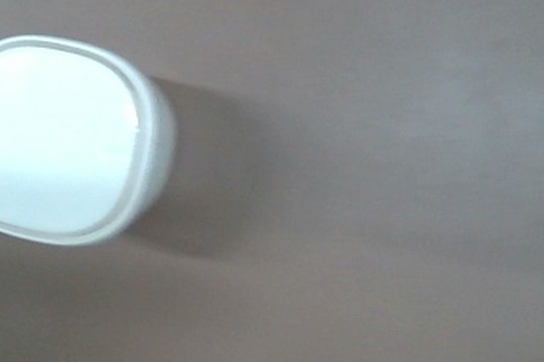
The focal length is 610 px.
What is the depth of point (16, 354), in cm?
52.5
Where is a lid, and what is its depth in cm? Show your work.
Position in the image: (46, 150)
Opposite edges: (29, 238), (68, 42)
Span in the image = sqrt((68 - 29)**2 + (238 - 42)**2) = 200 px
Actual span ~ 12.9 cm
Distance from the camera = focal length * actual span / span in the image = 610 * 12.9 / 200 = 39.3 cm
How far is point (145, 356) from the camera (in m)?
0.521
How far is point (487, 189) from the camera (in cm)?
50.1
